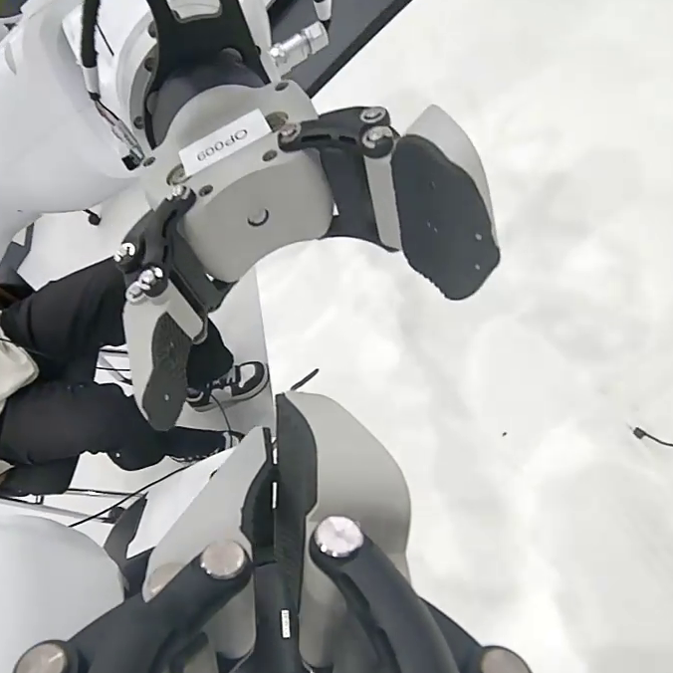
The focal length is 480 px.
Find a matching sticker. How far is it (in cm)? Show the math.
Pixel: (221, 143)
Endpoints: (182, 165), (266, 119)
Span in the image = sqrt((266 - 182)^2 + (165 - 119)^2) = 96 px
Actual span ≈ 3.5 cm
Depth = focal length * actual span / span in the image = 480 * 3.5 / 96 = 17.5 cm
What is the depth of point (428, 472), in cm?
27.4
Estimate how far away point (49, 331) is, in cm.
92.2
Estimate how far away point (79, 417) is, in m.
0.868
